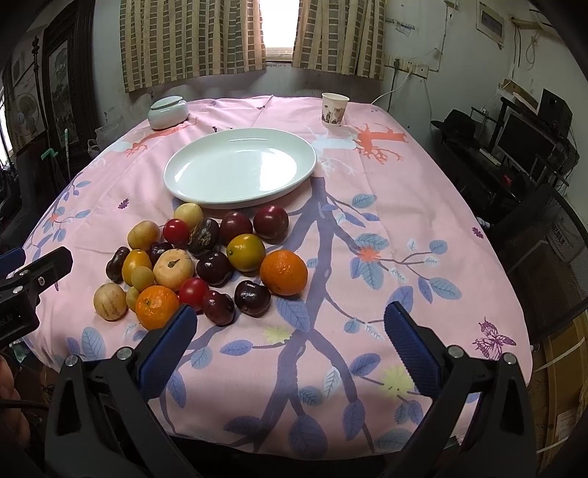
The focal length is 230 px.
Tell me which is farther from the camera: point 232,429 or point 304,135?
point 304,135

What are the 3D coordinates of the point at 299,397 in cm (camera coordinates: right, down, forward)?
(0.6, 11.6, 13.7)

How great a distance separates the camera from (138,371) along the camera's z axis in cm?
5.5

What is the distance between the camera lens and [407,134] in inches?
21.07

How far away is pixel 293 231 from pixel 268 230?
0.040 metres

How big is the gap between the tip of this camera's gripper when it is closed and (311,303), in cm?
9.1

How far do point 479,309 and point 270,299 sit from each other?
24.7cm

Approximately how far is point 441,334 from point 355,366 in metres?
0.108

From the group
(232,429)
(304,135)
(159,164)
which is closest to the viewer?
(232,429)

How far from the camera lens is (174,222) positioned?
9.29 inches

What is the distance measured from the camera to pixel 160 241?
243 millimetres

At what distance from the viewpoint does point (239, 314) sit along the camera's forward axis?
0.201m

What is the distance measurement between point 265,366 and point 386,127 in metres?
0.627

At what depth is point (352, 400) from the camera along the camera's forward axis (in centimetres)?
13.9

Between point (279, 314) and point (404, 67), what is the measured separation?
140.4 centimetres

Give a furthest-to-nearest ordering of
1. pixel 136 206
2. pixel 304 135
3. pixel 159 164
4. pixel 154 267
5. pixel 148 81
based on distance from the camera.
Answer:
pixel 148 81
pixel 304 135
pixel 159 164
pixel 136 206
pixel 154 267

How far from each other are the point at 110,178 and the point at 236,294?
1.442 feet

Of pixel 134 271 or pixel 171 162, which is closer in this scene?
pixel 134 271

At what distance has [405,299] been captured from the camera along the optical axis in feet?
0.688

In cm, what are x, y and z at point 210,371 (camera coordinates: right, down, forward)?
(-6.4, 10.3, 14.9)

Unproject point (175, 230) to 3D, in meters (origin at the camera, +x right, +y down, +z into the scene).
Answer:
(-0.131, -0.011, 0.234)

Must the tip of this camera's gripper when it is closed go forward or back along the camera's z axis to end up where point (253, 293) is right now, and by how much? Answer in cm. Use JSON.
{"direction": "forward", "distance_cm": 6.8}

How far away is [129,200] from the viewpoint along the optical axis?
322mm

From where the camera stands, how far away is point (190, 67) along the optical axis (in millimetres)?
856

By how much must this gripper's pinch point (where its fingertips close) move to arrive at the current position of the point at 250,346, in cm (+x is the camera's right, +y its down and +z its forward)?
(-3.4, 5.0, 4.1)

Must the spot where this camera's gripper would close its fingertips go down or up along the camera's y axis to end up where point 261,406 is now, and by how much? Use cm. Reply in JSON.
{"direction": "down", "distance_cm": 8.4}

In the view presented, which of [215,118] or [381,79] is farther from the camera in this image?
[381,79]
